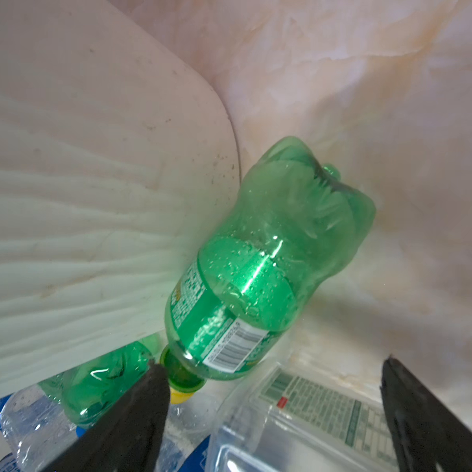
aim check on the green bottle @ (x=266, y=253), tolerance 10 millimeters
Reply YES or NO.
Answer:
NO
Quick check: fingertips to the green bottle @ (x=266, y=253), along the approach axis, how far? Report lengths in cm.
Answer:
4
